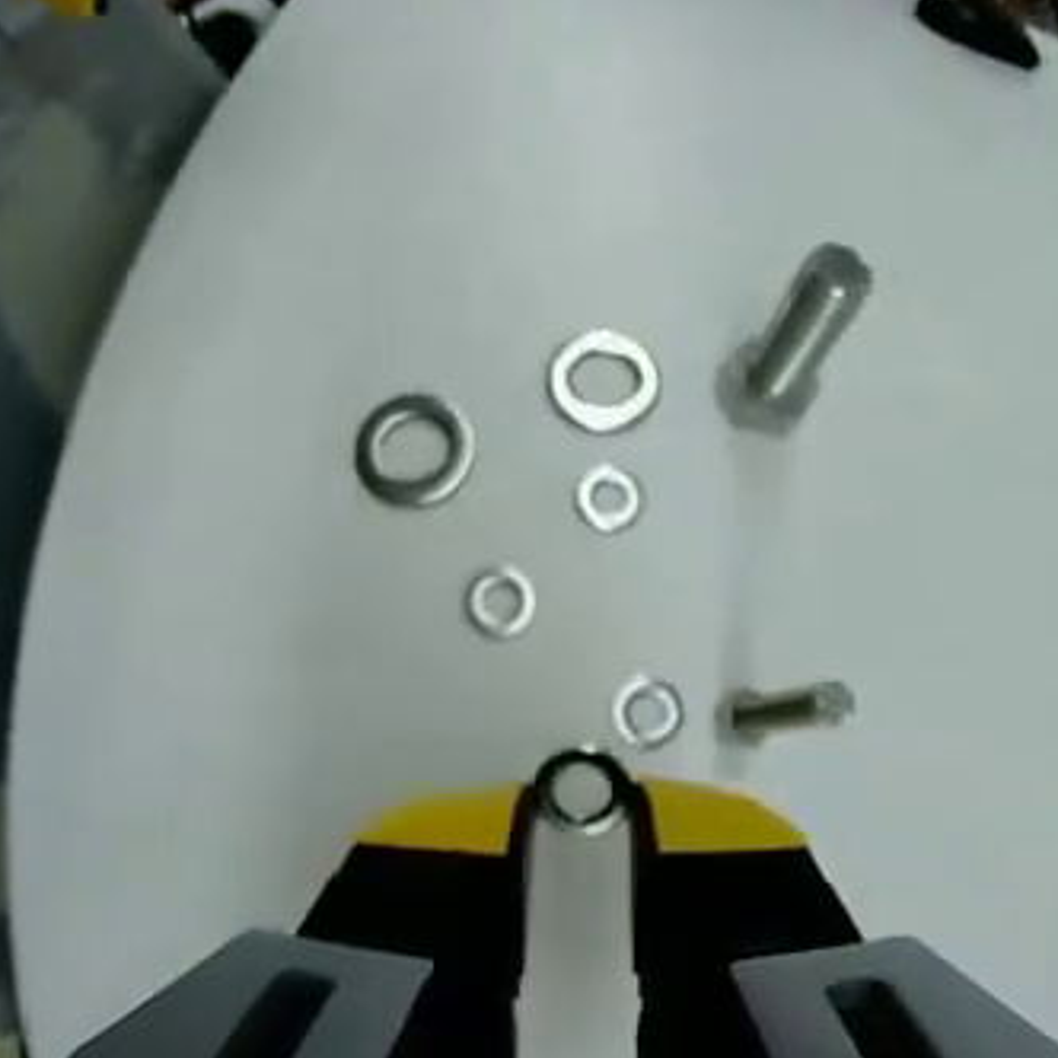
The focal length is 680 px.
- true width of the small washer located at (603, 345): 3.3 cm
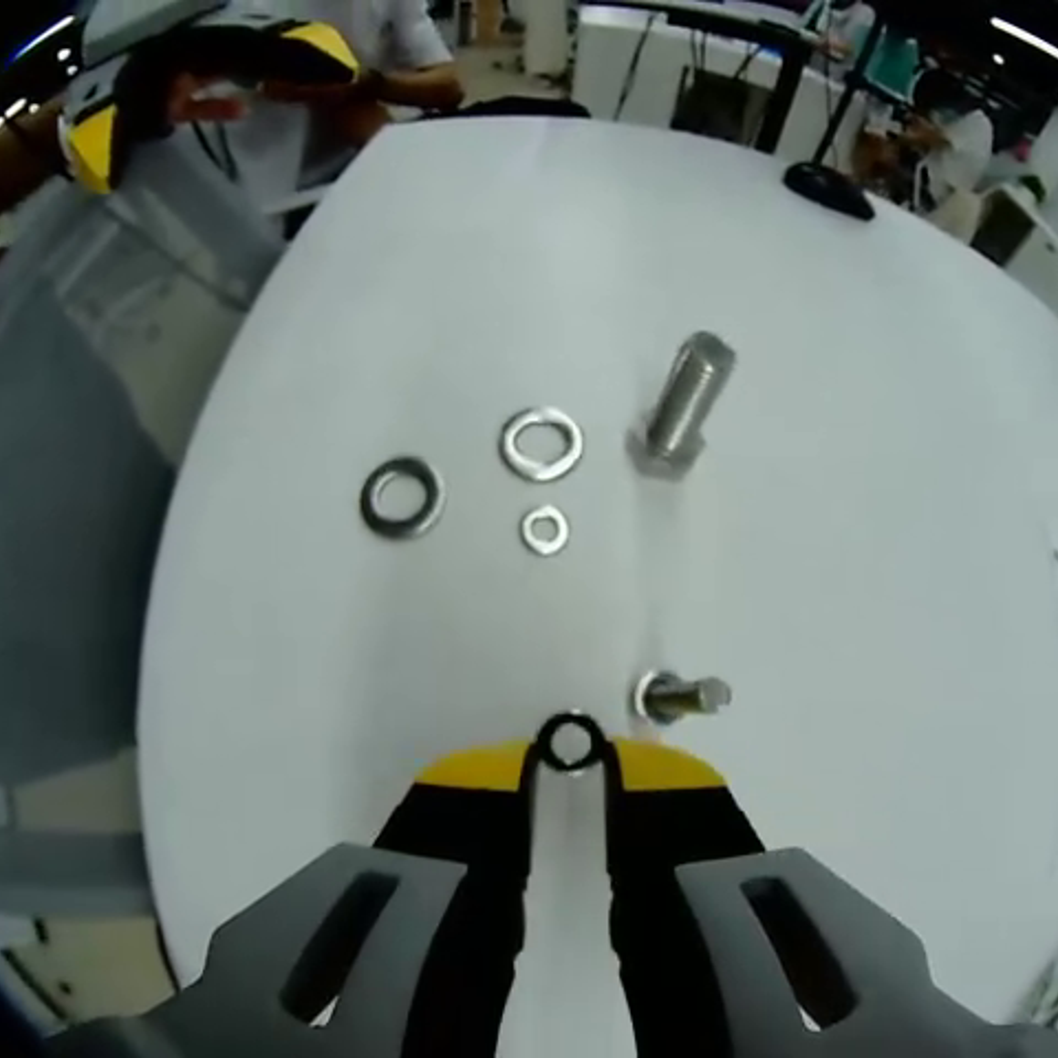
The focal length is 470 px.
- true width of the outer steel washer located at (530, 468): 3.4 cm
